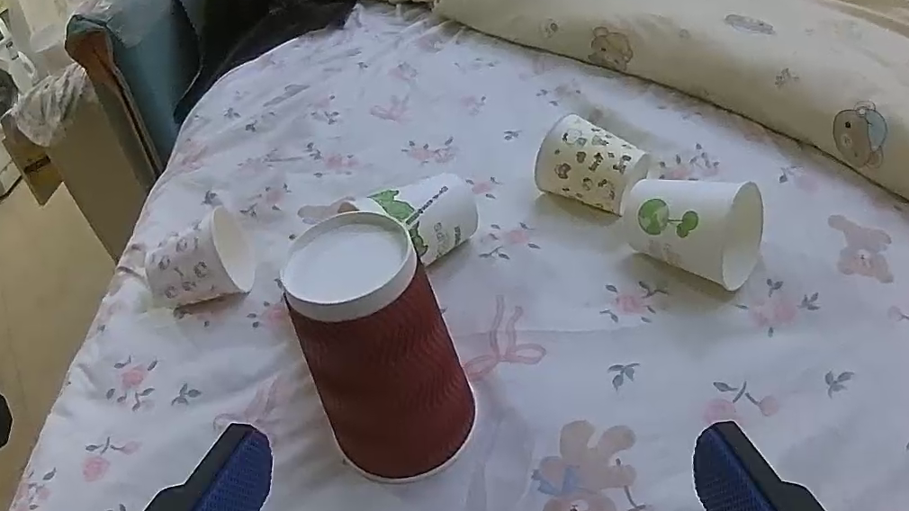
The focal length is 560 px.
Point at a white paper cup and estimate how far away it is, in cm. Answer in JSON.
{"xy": [701, 227], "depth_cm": 32.1}
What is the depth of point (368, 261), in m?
0.23
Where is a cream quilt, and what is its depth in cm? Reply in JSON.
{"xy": [871, 31], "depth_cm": 45.7}
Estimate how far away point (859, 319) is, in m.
0.29
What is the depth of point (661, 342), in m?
0.33
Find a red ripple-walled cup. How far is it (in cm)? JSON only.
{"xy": [381, 357], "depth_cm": 23.3}
